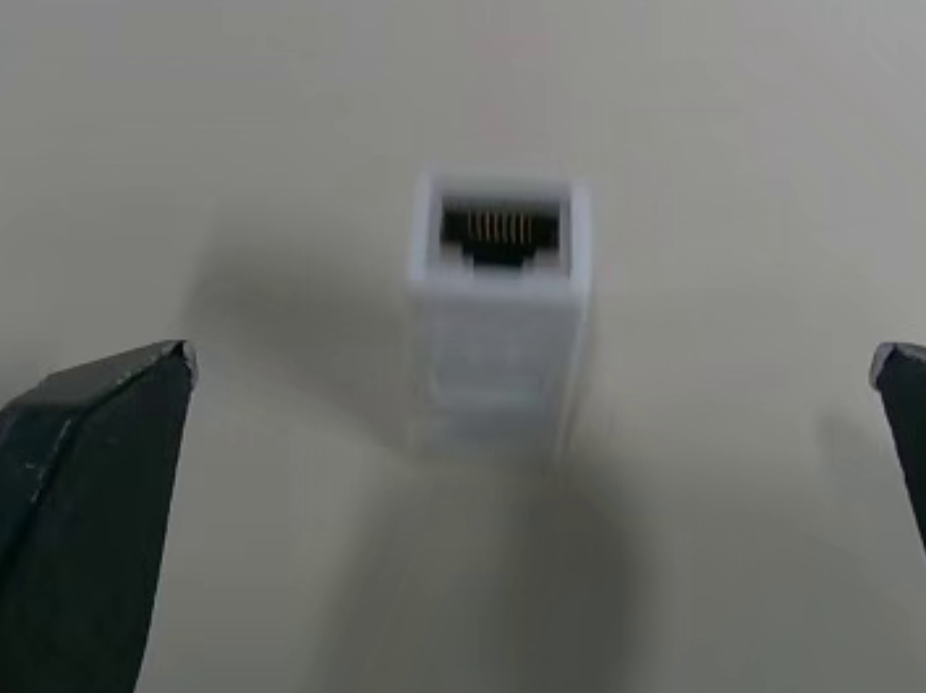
Prompt: Locate the white coupler with one point.
Response: [500, 309]

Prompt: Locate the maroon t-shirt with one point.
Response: I can't tell, because I don't see any maroon t-shirt.

